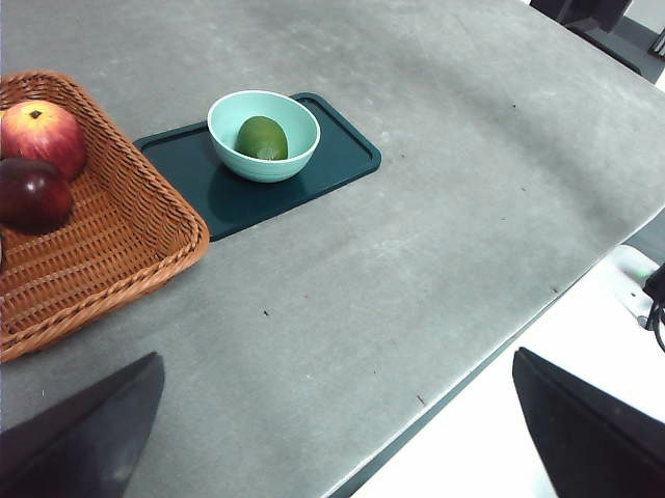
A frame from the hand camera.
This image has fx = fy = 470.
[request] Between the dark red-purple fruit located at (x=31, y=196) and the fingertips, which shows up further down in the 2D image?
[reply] In the 2D image, the fingertips appear further down.
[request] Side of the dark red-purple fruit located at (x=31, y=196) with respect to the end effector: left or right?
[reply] Left, as far as I can tell.
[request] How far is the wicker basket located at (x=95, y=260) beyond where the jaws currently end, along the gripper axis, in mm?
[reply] Roughly 285 mm.
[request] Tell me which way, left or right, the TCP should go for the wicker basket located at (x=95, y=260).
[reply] My answer: left.
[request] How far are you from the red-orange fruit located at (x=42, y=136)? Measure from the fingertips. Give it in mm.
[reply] roughly 415 mm
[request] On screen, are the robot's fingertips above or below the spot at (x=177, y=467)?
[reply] In the picture, the robot's fingertips are above the spot at (x=177, y=467).
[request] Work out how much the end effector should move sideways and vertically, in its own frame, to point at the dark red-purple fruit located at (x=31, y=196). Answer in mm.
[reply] Shift 255 mm left and 25 mm down.
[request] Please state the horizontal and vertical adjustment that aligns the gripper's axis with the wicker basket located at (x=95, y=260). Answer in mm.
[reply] You'd move 218 mm left and 86 mm down.
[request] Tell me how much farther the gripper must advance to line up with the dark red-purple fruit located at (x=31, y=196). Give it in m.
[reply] About 0.275 m, forward only.
